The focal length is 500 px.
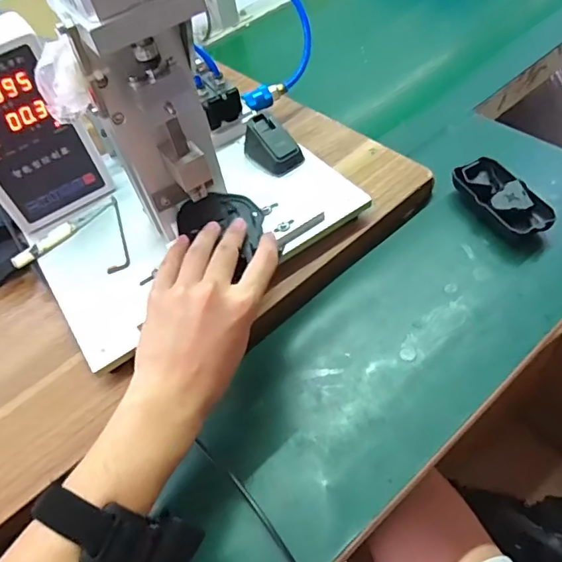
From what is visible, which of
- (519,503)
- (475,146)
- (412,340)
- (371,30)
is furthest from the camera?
(371,30)

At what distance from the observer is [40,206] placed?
0.52 m

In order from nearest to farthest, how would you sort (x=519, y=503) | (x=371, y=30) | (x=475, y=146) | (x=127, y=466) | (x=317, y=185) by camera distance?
(x=127, y=466)
(x=317, y=185)
(x=475, y=146)
(x=519, y=503)
(x=371, y=30)

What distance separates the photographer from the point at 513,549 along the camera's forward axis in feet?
3.12

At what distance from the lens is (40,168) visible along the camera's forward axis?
1.632 feet

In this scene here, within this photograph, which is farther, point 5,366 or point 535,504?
point 535,504

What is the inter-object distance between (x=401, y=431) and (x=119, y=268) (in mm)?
298

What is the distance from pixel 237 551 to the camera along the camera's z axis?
37.2cm

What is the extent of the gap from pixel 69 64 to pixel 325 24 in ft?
3.31

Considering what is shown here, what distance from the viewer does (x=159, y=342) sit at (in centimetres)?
33.6

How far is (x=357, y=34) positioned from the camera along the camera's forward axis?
3.890 ft

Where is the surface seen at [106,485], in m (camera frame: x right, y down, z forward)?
(-0.103, 0.121, 0.294)

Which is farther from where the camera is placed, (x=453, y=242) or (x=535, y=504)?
(x=535, y=504)

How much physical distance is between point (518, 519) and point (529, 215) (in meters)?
0.75

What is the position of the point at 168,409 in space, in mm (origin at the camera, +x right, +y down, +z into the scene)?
(-74, 84, 325)

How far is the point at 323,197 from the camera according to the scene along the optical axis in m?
0.50

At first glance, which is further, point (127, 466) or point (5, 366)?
point (5, 366)

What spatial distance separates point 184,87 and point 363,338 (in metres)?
0.27

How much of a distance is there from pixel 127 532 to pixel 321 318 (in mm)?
254

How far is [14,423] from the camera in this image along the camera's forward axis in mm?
425

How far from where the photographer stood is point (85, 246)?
509 millimetres

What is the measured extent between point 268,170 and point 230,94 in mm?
96

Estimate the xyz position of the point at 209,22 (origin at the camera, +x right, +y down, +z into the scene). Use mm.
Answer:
(-123, -444, 857)
